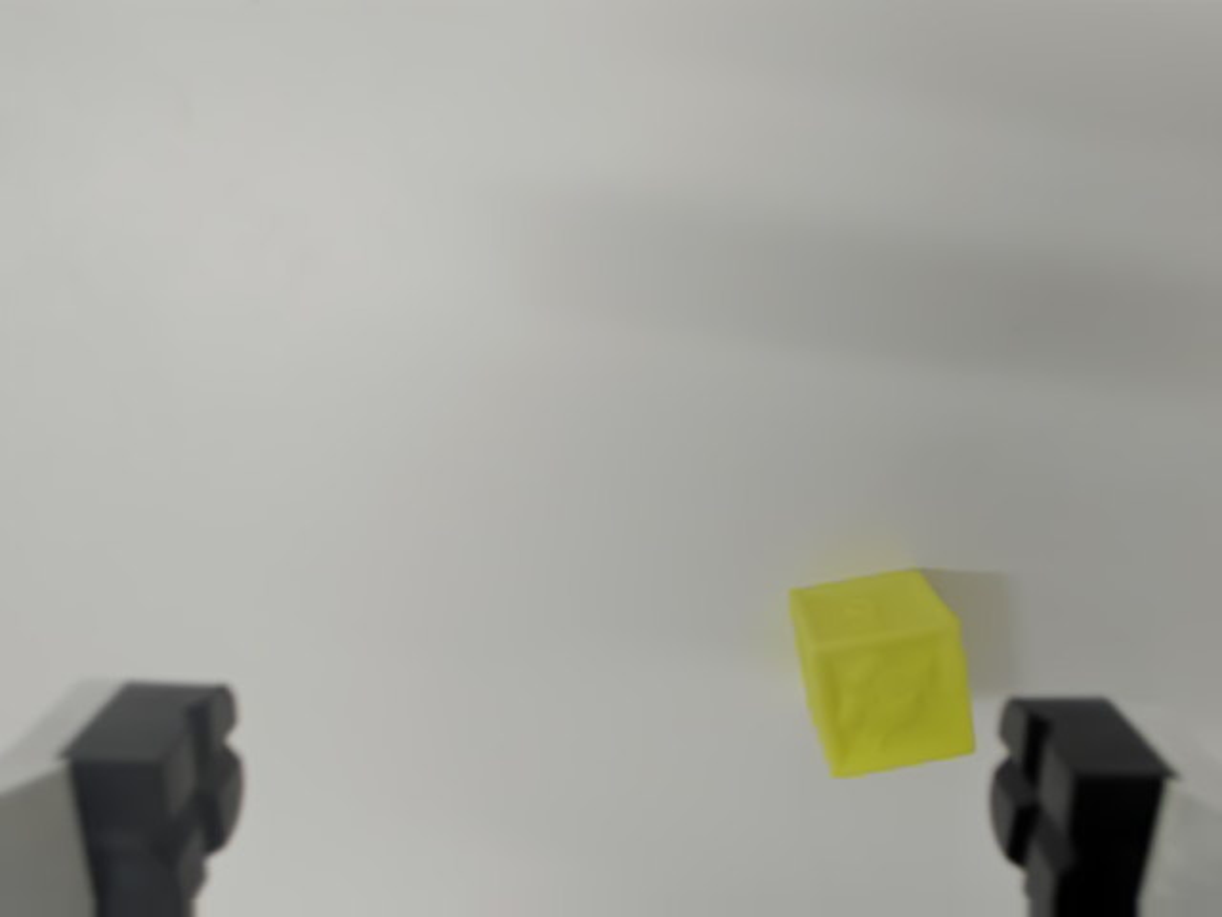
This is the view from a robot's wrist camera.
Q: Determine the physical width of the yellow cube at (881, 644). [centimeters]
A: 5.6 cm
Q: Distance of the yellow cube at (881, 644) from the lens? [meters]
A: 0.348 m
